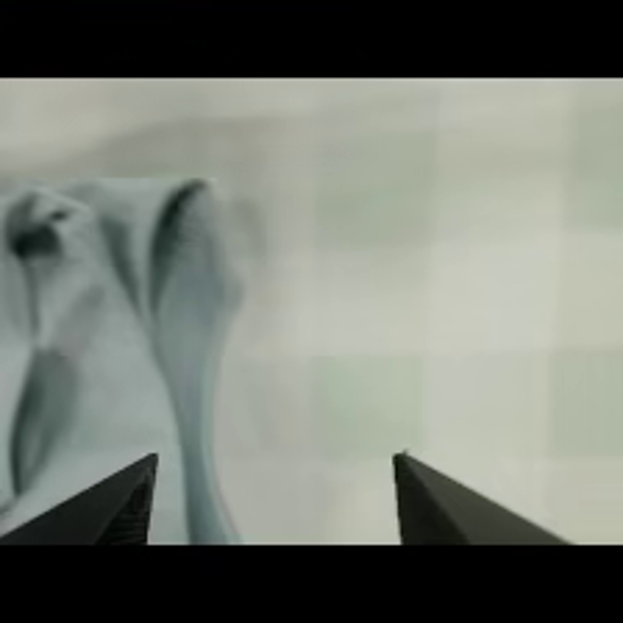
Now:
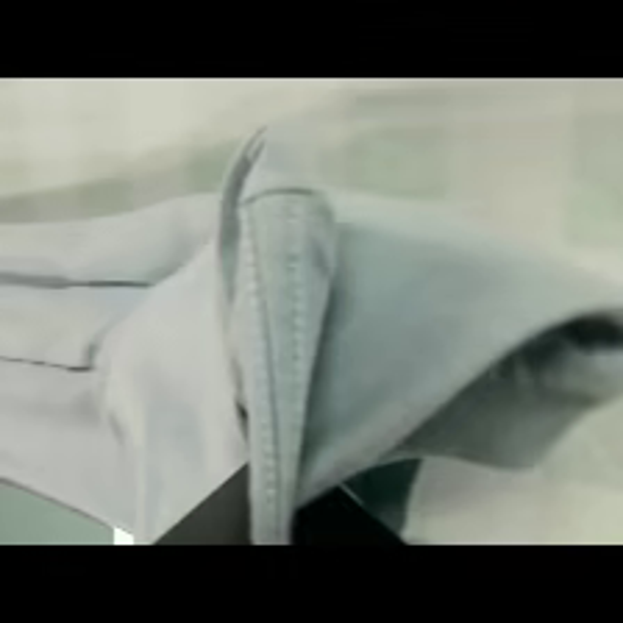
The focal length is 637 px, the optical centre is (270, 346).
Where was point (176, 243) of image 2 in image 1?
out of view
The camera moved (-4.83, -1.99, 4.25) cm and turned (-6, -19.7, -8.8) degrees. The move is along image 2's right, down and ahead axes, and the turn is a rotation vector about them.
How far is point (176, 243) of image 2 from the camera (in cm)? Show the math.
Match in image 1: out of view, so can't triangulate
Depth by eye ~ 28.2 cm
